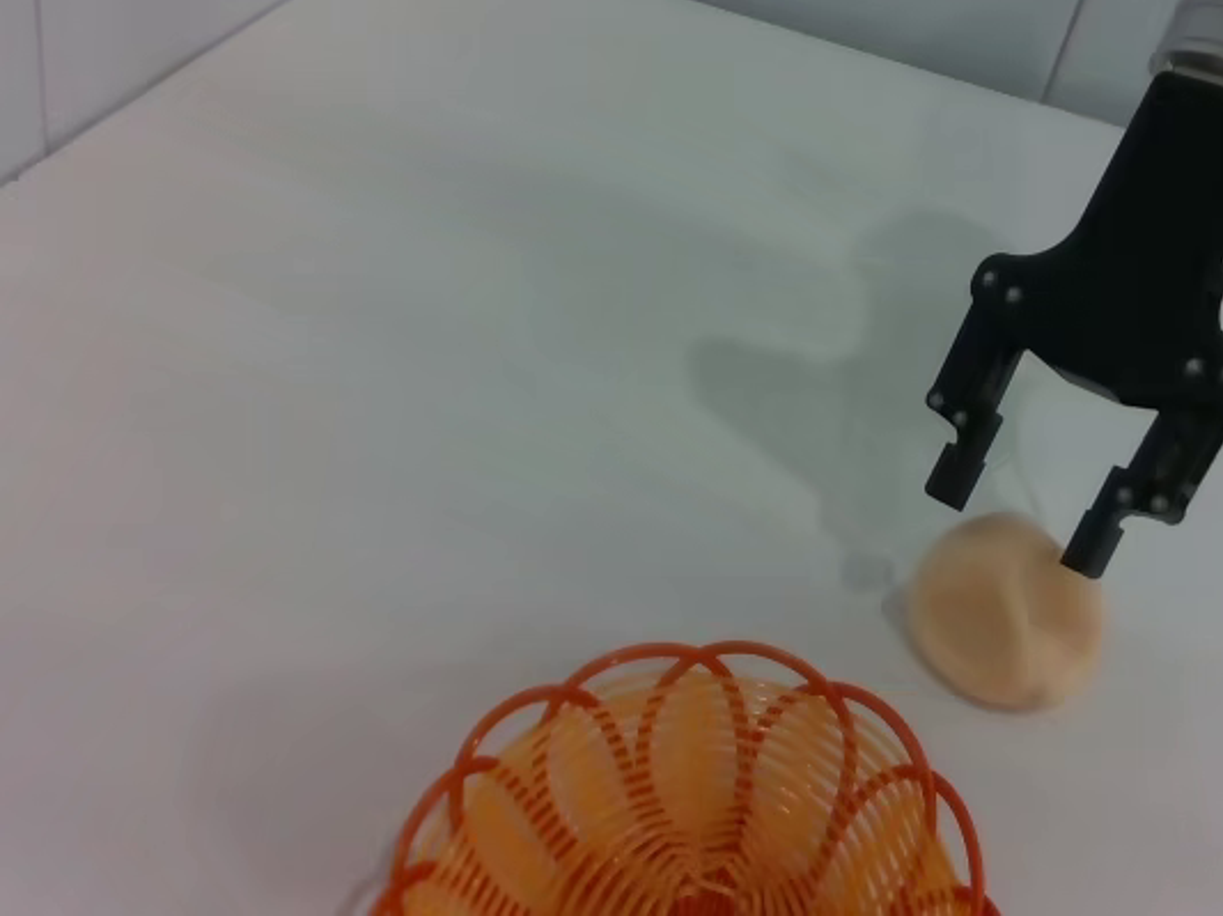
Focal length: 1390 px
Any idea how wide the pastry is? (in centimetres) Digits only. Answer: 6.4
Camera distance of the pastry? (in centimetres) Digits only. Answer: 43.9
Tell me the distance from the viewpoint to the basket. (in centimetres) Digits only. Answer: 37.0
